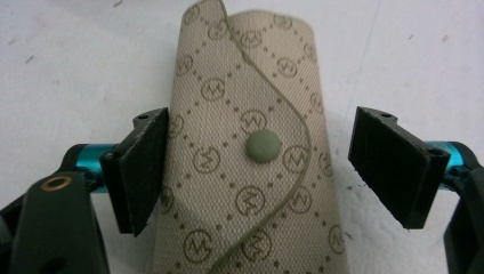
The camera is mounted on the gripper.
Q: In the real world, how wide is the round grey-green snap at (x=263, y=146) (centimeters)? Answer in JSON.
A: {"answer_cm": 1.2}
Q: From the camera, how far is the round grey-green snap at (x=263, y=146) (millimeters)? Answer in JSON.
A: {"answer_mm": 82}
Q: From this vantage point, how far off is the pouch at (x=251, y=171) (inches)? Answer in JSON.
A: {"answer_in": 3.2}
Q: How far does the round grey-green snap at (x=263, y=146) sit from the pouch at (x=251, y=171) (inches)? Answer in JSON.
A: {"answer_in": 0.4}
